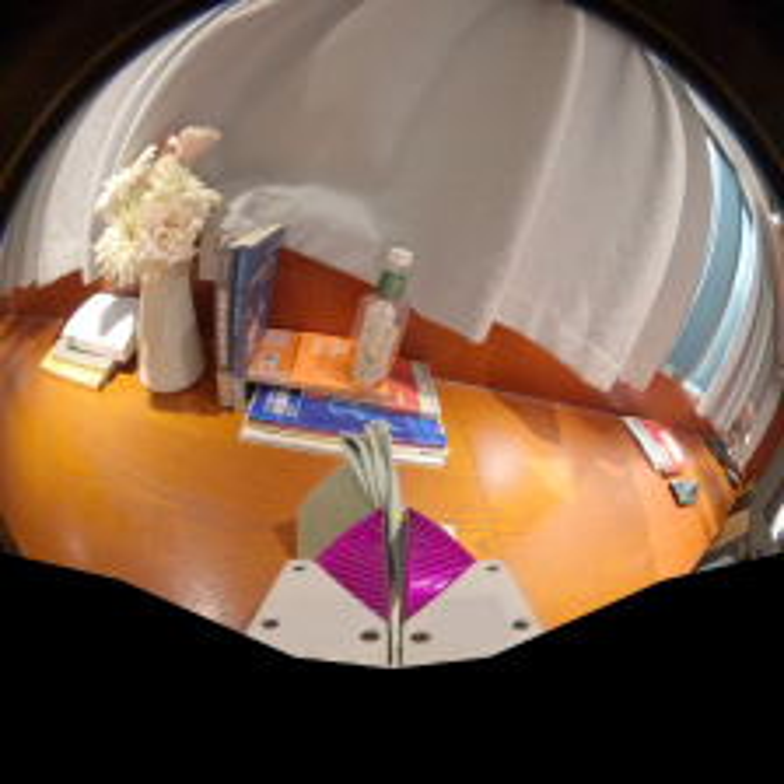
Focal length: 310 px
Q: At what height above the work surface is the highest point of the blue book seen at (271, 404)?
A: approximately 1.1 inches
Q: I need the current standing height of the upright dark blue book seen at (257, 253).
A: approximately 9.5 inches
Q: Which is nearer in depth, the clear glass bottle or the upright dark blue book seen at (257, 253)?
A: the upright dark blue book
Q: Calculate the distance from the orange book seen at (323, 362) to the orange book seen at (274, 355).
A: approximately 3.1 inches
